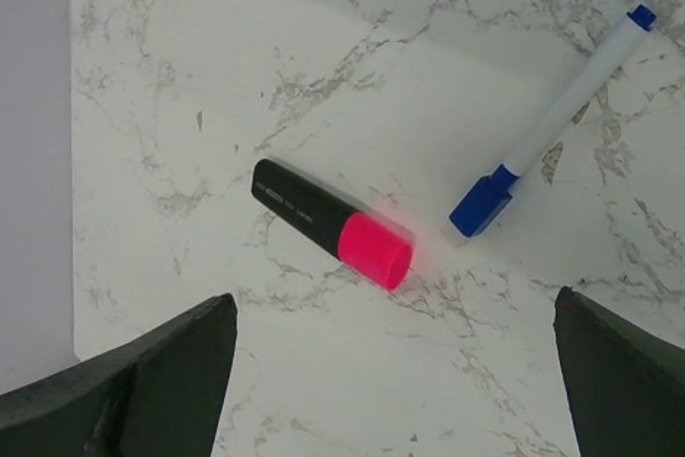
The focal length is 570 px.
How far sideways must you move the gripper to be aligned with the pink highlighter near <332, 223>? Report lengths in centimeters. 3.1 to the left
